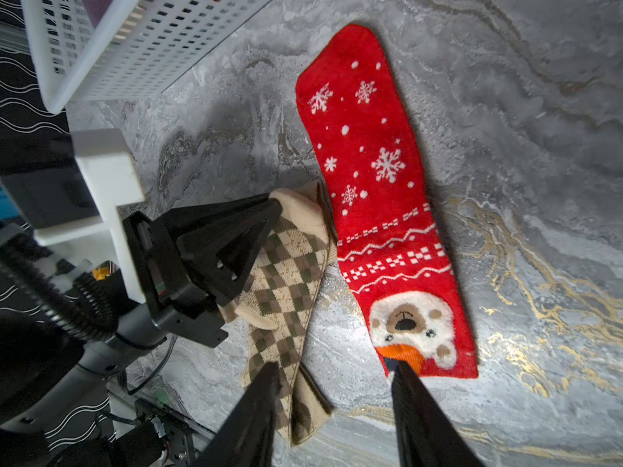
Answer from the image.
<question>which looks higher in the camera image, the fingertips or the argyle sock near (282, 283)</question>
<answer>the argyle sock near (282, 283)</answer>
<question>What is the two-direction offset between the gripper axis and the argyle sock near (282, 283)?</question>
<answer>left: 2.2 in / down: 2.7 in</answer>
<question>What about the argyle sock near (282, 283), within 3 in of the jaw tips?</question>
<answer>no</answer>
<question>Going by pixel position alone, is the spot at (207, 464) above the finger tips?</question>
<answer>no</answer>
